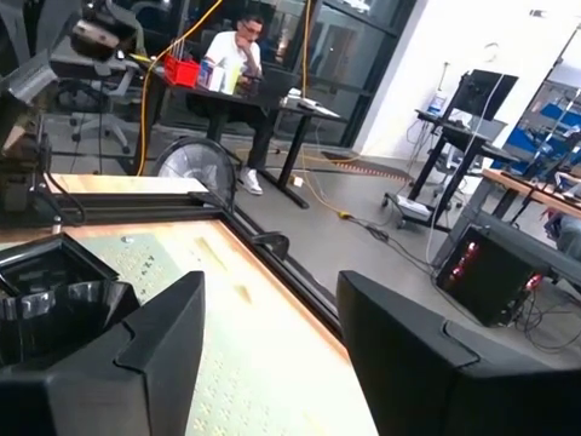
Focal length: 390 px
What is the remaining forward travel for the fingers to reach the glossy black petal-edged dish located at (x=47, y=264) in inches? Reply in plain English.
About 5.5 inches, forward only.
Exercise: find the lateral displacement from the fingertips to the glossy black petal-edged dish located at (x=47, y=264). Use inches. Reply in plain English.
Estimate: 5.5 inches left.
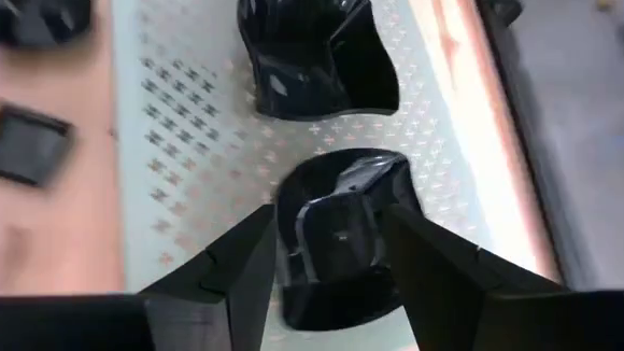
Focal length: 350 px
What is the remaining forward travel for the fingers to reach the square plate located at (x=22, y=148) in inches? Reply in plain English.
About 7.0 inches, forward only.
Exercise: find the lateral displacement from the fingertips to the smaller dish located at (x=33, y=13). Use inches. Reply in plain English.
Estimate: 9.9 inches left.
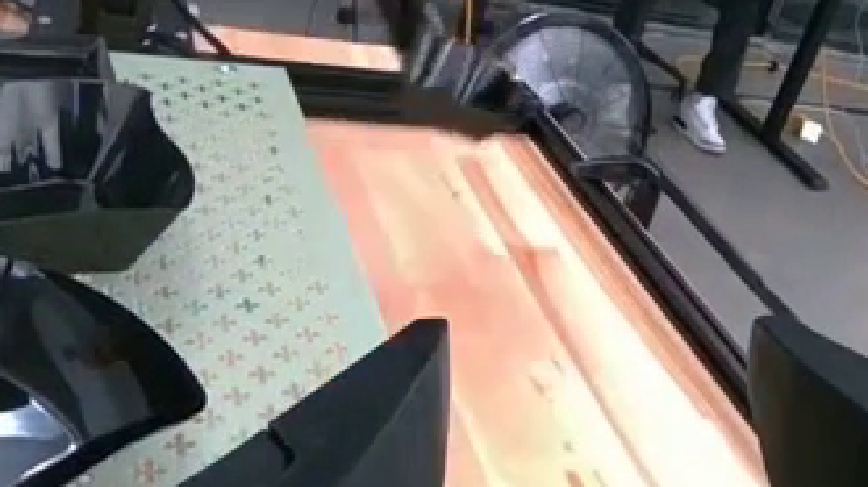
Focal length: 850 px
What is the remaining forward travel for the fingers to reach the wavy-edged black dish located at (x=32, y=172) in inches? Reply in plain English.
About 7.0 inches, forward only.
Exercise: find the lateral displacement from the fingertips to the wavy-edged black dish located at (x=32, y=172). Use inches. Reply in plain English.
Estimate: 7.1 inches left.
